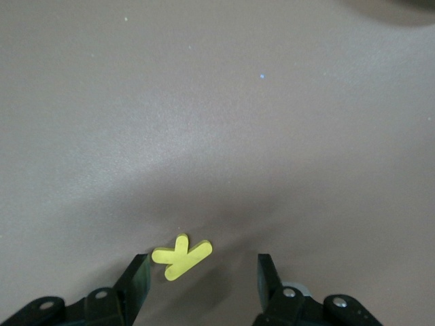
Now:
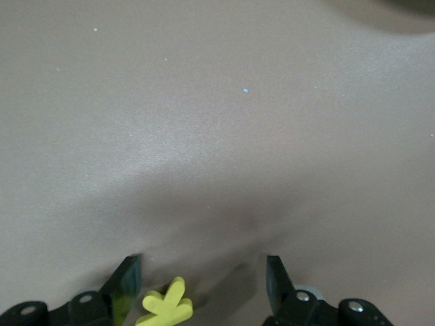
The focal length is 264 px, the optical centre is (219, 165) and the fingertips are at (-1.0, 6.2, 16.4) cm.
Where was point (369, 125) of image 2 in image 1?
[372, 110]
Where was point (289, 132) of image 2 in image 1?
[301, 115]
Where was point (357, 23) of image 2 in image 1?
[362, 15]
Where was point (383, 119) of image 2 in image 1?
[385, 105]
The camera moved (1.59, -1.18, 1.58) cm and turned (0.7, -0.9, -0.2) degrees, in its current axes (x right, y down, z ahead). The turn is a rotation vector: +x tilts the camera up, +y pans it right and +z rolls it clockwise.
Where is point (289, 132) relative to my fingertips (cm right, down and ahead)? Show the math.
In image 1: (301, 115)
Lens distortion: small
Without the rotation = (301, 115) rotated by (-0.7, 0.9, 0.2) degrees = (306, 118)
Parallax in x = 306 - 289 = 17 px
Pixels from centre = 306 - 219 = 87 px
Depth = (focal length · move right - pixels from centre · move ahead) / parallax = (264 · 1.59 - 87 · 1.58) / 17 = (419.76 - 137.46) / 17 = 282.3 / 17 = 16.6 cm
Right of the camera = (x - centre x) · depth / focal length = (289 - 219) · 16.6 / 264 = 4.4 cm
Down from the camera = (y - centre y) · depth / focal length = (132 - 165) · 16.6 / 264 = -2.1 cm
Offset = (right, down, depth) - fingertips = (4.4, -2.1, 16.6) - (-1.0, 6.2, 16.4) = (5.4, -8.3, 0.2) cm
Between the fingers? no
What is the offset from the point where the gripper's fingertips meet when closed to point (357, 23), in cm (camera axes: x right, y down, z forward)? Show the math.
In image 1: (362, 15)
Lens distortion: small
Without the rotation = (362, 15) rotated by (-0.7, 0.9, 0.2) degrees = (367, 18)
Parallax in x = 367 - 357 = 10 px
Pixels from centre = 367 - 219 = 148 px
Depth = (focal length · move right - pixels from centre · move ahead) / parallax = (264 · 1.59 - 148 · 1.58) / 10 = (419.76 - 233.84) / 10 = 185.92 / 10 = 18.6 cm
Right of the camera ≈ 9.8 cm
Down from the camera ≈ -10.2 cm
Offset = (right, down, depth) - fingertips = (9.8, -10.2, 18.6) - (-1.0, 6.2, 16.4) = (10.8, -16.4, 2.2) cm
Between the fingers? no
